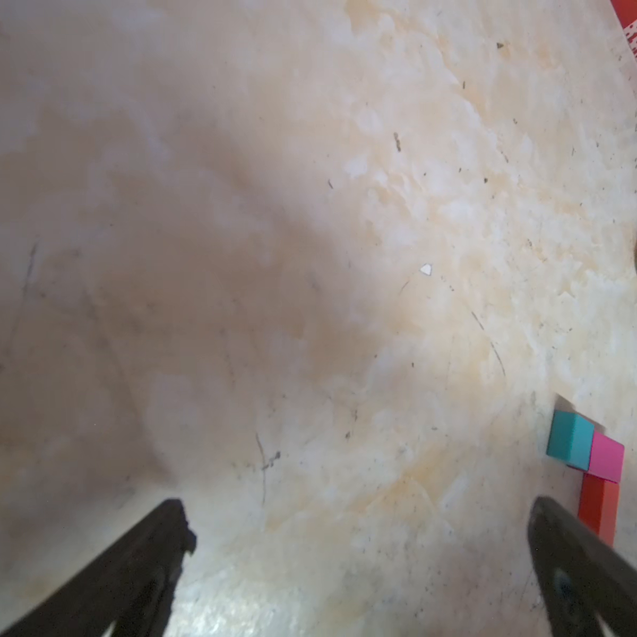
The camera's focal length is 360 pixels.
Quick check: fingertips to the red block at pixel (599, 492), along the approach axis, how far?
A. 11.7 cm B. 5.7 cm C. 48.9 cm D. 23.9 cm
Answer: A
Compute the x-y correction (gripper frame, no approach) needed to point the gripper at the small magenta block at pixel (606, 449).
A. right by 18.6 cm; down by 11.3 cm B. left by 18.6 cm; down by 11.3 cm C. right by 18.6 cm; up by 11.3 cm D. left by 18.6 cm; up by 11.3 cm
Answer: A
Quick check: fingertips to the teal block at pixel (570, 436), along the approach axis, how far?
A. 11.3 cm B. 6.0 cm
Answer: A
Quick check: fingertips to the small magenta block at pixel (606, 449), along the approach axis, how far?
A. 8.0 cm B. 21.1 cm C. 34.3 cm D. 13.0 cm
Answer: D
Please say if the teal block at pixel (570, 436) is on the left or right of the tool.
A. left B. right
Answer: B
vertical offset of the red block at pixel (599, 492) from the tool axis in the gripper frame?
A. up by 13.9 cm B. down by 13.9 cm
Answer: B
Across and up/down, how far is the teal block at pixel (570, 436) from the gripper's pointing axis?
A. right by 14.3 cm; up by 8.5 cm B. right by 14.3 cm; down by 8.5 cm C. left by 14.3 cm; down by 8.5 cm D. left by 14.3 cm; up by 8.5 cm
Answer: B
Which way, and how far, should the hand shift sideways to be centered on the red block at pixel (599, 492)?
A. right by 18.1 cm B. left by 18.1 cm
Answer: A
